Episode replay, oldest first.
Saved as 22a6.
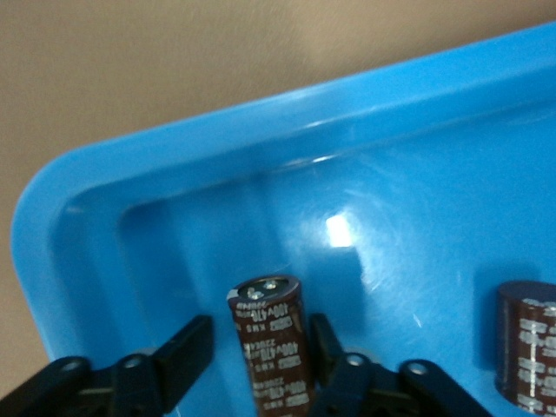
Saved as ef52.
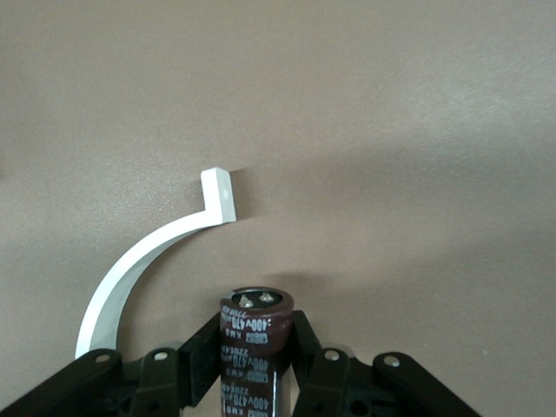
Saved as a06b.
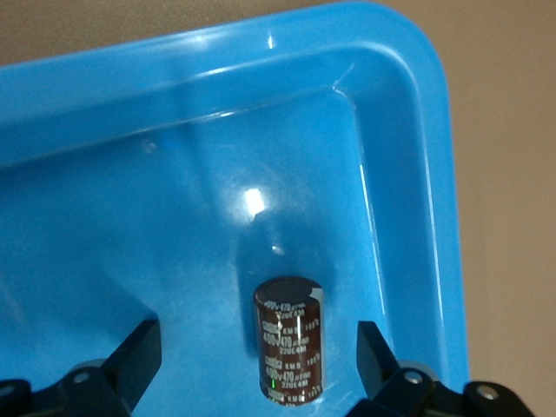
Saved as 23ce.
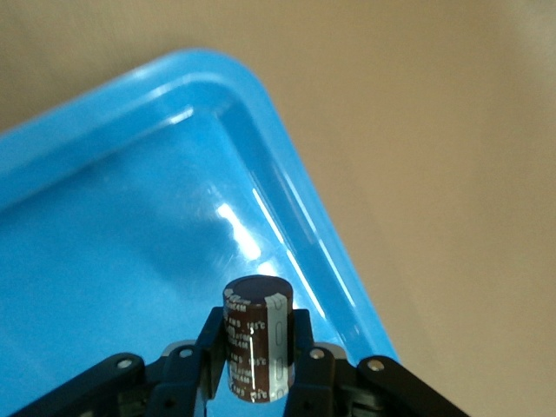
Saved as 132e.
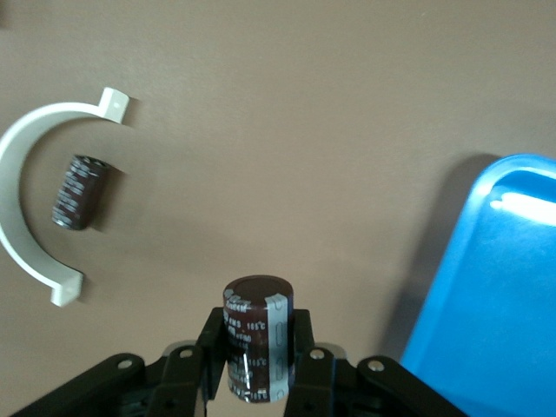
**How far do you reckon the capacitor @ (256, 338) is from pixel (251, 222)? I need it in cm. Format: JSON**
{"value_cm": 17.6}

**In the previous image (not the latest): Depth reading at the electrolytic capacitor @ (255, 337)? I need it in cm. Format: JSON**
{"value_cm": 13.0}

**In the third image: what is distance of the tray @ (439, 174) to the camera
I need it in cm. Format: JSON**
{"value_cm": 12.9}

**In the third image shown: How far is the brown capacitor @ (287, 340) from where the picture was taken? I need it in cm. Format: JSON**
{"value_cm": 13.1}

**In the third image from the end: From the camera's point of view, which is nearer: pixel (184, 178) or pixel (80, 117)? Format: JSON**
{"value": "pixel (80, 117)"}

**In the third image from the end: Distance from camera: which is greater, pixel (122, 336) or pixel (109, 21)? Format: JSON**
{"value": "pixel (122, 336)"}

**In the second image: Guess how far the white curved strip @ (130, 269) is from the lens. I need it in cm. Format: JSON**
{"value_cm": 15.5}

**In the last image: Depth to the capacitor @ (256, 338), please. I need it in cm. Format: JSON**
{"value_cm": 13.0}

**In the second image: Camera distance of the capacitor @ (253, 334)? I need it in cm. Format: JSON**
{"value_cm": 12.2}

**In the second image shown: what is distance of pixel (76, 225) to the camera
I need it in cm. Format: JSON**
{"value_cm": 17.9}

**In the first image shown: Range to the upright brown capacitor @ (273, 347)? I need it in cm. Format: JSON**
{"value_cm": 12.3}

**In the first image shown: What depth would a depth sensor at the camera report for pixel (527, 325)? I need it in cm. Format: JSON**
{"value_cm": 13.0}

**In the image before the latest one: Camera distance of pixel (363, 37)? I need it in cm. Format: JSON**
{"value_cm": 22.1}

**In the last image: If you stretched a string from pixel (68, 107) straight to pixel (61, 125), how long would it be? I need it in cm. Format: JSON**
{"value_cm": 3.8}

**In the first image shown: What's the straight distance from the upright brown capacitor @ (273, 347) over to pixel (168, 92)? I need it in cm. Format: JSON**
{"value_cm": 11.0}

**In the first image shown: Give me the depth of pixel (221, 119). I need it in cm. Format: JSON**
{"value_cm": 11.0}

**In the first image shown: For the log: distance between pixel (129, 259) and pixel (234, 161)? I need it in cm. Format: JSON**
{"value_cm": 6.5}

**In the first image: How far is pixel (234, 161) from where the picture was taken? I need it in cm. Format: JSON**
{"value_cm": 12.3}

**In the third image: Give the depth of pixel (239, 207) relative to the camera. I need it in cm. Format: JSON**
{"value_cm": 14.3}

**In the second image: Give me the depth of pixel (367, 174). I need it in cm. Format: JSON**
{"value_cm": 16.7}

